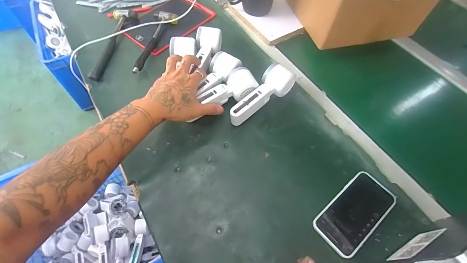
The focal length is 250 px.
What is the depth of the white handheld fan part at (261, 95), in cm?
51.1
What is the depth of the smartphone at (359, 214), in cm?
41.7
